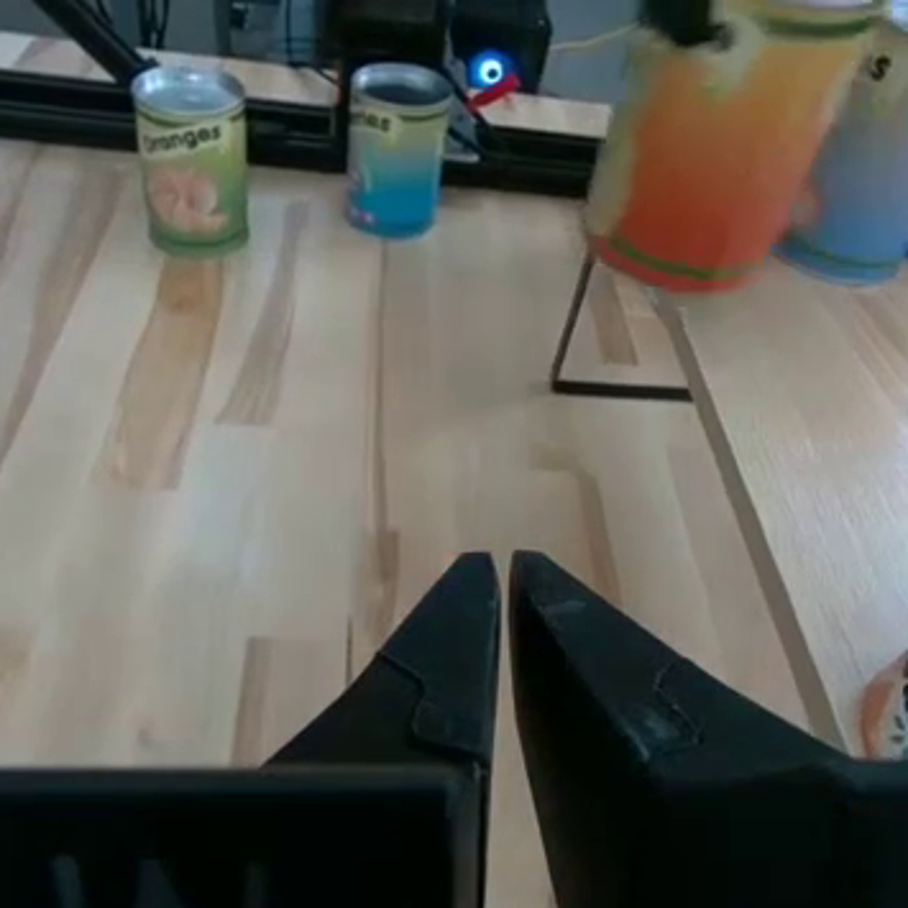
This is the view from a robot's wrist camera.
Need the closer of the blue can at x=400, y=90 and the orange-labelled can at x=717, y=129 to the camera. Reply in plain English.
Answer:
The orange-labelled can sits closer.
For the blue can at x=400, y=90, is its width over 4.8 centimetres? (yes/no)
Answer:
Yes
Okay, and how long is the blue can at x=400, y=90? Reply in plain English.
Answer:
It comes to about 11.2 centimetres.
